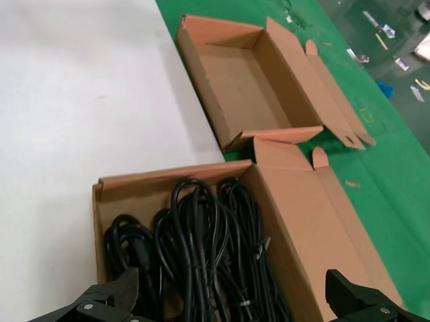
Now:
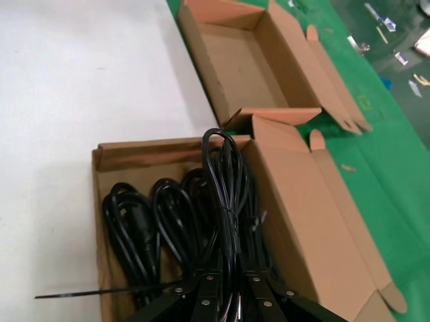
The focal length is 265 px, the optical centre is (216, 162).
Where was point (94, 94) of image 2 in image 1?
[95, 123]
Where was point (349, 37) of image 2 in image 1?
[348, 50]
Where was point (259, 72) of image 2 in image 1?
[259, 90]
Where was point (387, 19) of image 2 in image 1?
[386, 25]
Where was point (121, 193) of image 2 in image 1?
[122, 225]
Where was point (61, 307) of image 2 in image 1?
out of view
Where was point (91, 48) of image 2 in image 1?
[92, 77]
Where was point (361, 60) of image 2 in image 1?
[361, 72]
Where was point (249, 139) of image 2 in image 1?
[250, 163]
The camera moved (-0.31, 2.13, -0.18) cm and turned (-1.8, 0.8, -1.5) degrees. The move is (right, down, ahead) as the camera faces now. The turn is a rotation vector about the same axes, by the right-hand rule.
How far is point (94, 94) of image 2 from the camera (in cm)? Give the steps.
Same point in image 1: (95, 123)
Lens distortion: small
Corrected for the turn = (95, 123) rotated by (1.8, -0.8, 1.5) degrees = (91, 111)
Shift in y = 111 - 94 = 17 px
Pixels from centre = 111 - 162 = -51 px
Depth = (focal length × move down - pixels from centre × move ahead) / shift = (265 × 2.13 - (-51) × (-0.18)) / 17 = (564.45 - 9.18) / 17 = 555.27 / 17 = 32.7 cm
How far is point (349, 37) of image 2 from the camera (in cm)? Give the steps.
Same point in image 1: (348, 50)
Lens distortion: small
Corrected for the turn = (348, 50) rotated by (1.8, -0.8, 1.5) degrees = (348, 44)
Shift in y = 44 - 37 = 7 px, too small to triangulate
Depth ≈ 75.9 cm
